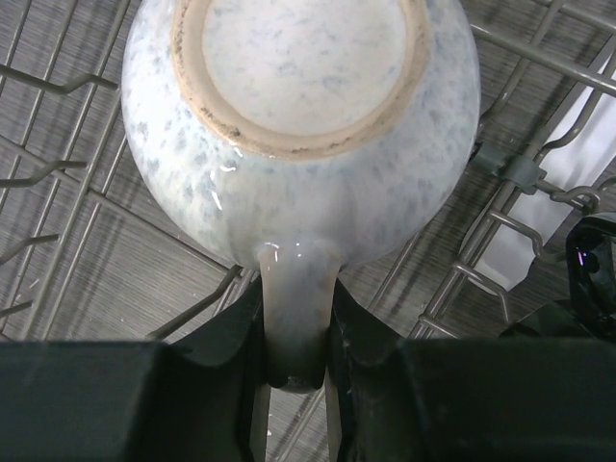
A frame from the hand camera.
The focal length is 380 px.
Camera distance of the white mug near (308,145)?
Roughly 75 millimeters.
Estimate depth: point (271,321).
Roughly 93 millimeters.
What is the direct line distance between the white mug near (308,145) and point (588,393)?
Roughly 58 millimeters.
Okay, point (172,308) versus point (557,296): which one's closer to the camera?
Point (557,296).
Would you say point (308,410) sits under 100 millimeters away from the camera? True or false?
False.
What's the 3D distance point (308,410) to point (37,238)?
Roughly 203 millimeters.
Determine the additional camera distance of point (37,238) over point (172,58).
Roughly 165 millimeters.
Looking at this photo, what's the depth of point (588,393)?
Roughly 31 millimeters.
